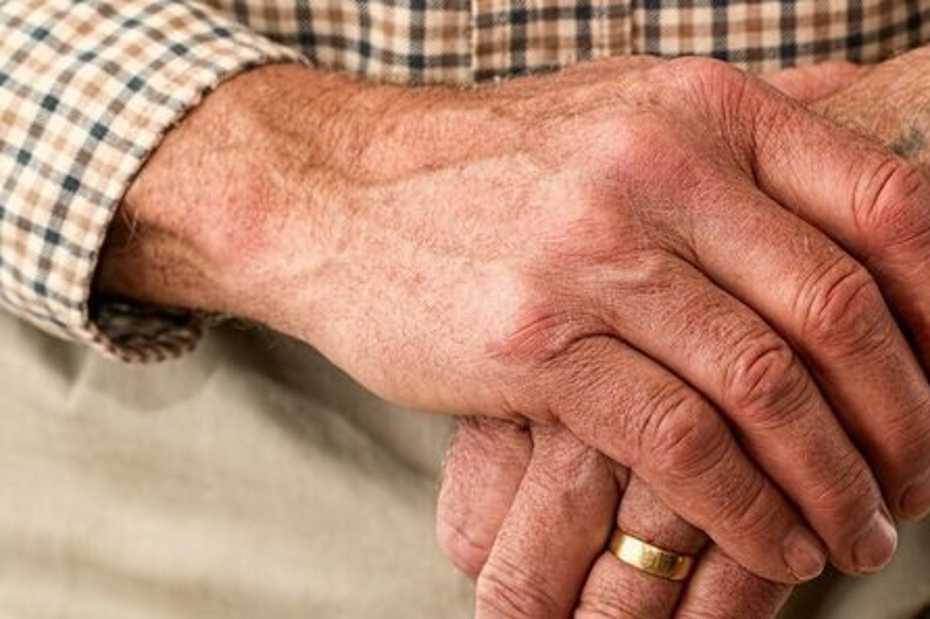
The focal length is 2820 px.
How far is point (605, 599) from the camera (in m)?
0.682
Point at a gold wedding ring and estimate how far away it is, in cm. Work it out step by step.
Location: (649, 557)
Edge pixels: (609, 540), (689, 572)
Apparent size = sqrt((689 - 609)^2 + (572 - 540)^2) = 86 px
True size ≈ 2.1 cm
Distance = focal length * true size / apparent size = 2820 * 2.1 / 86 = 68.9 cm
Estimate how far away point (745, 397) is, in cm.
64.9
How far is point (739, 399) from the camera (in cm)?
65.0
